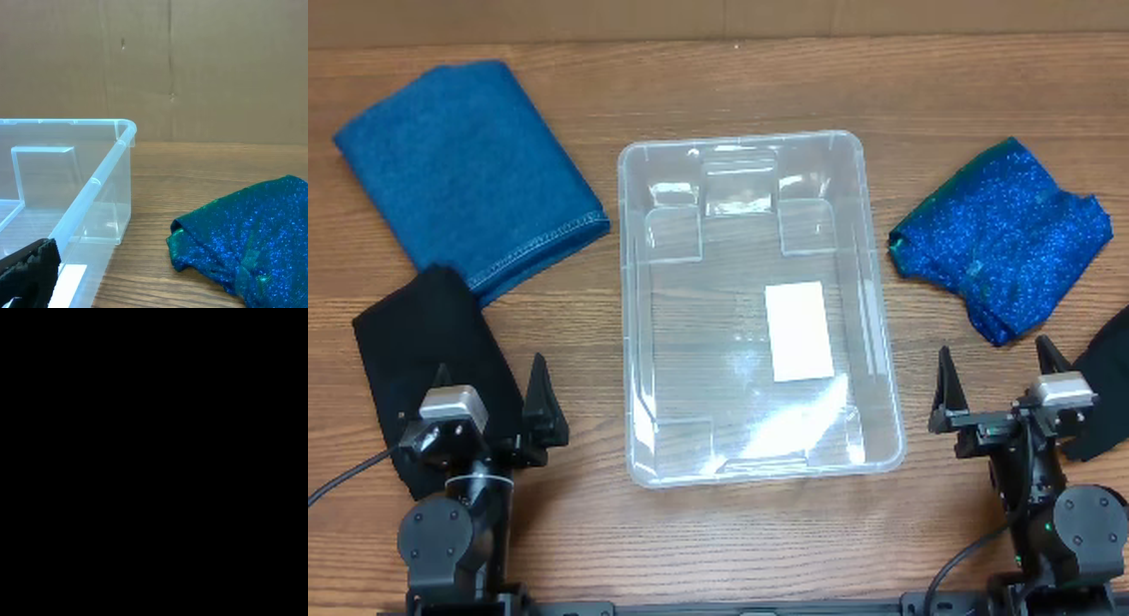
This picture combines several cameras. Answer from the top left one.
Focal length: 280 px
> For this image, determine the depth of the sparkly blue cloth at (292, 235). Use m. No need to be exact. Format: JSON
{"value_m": 0.29}
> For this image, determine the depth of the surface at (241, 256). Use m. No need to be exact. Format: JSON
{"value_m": 0.28}
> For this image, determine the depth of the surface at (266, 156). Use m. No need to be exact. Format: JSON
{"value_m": 0.55}
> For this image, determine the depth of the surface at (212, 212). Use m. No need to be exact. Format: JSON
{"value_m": 0.34}
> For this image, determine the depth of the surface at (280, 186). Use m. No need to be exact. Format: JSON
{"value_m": 0.37}
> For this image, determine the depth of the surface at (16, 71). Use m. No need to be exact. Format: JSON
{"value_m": 0.67}
